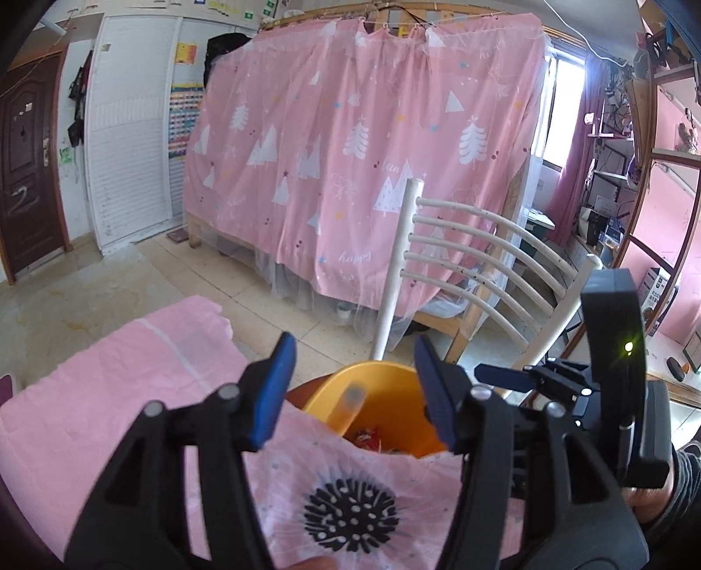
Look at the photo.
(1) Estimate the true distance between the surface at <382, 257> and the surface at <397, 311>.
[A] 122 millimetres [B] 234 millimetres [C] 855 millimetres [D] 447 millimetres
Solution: B
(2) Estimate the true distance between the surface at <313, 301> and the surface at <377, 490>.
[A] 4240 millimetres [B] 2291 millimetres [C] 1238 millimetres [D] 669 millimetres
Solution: C
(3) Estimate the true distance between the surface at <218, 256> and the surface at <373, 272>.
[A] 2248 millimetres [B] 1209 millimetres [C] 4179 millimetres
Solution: B
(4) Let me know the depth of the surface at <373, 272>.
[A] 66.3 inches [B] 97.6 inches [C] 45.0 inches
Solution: C
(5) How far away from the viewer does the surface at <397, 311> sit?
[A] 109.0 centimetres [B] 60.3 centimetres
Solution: A
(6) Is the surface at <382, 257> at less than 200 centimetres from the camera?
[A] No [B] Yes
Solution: B
